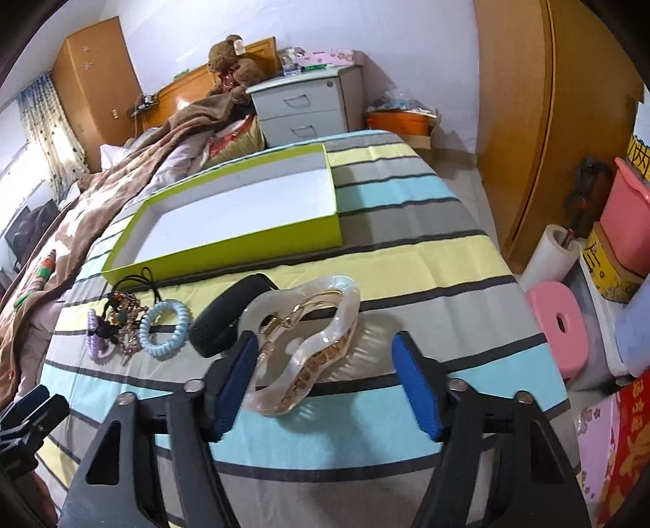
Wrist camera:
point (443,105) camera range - 98.6 cm.
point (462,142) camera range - 110.0 cm.
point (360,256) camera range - 19.2 cm.
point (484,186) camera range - 96.6 cm.
